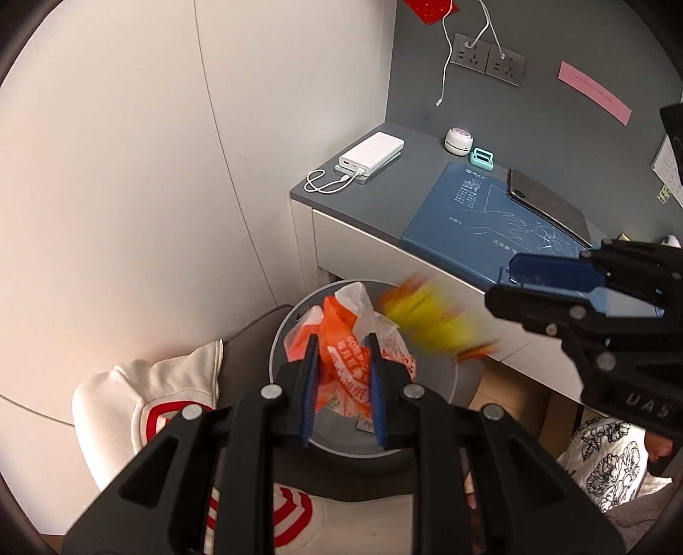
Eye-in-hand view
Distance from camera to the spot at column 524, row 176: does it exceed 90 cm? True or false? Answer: False.
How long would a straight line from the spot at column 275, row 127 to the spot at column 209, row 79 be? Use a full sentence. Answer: The vector from the spot at column 275, row 127 to the spot at column 209, row 79 has a length of 14.7 cm.
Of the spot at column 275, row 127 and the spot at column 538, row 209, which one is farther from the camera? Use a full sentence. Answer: Between the spot at column 538, row 209 and the spot at column 275, row 127, the one lying at greater depth is the spot at column 538, row 209.
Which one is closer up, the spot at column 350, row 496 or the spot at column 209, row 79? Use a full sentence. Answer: Depth-wise, of the spot at column 350, row 496 and the spot at column 209, row 79, the nearer is the spot at column 209, row 79.
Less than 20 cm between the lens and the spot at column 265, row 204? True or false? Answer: False.
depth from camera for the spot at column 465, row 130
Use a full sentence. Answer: The camera is separated from the spot at column 465, row 130 by 54.0 cm.
